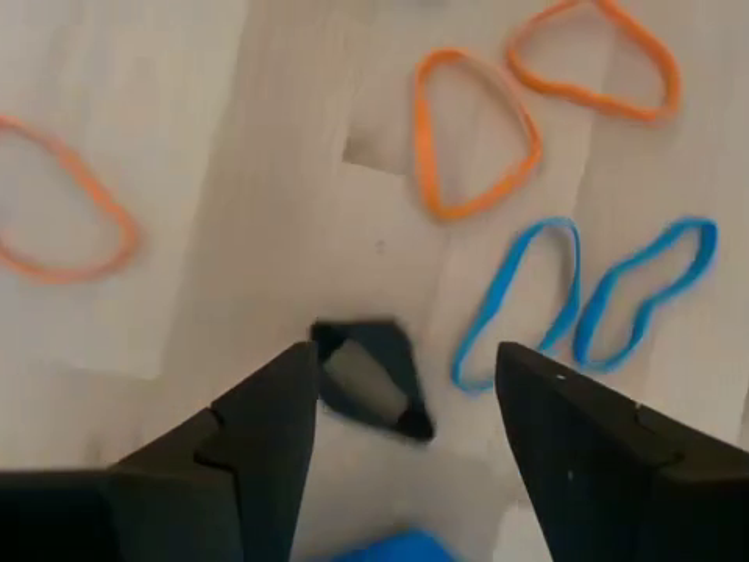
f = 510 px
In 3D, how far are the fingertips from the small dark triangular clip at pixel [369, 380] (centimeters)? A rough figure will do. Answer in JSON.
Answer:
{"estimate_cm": 9}
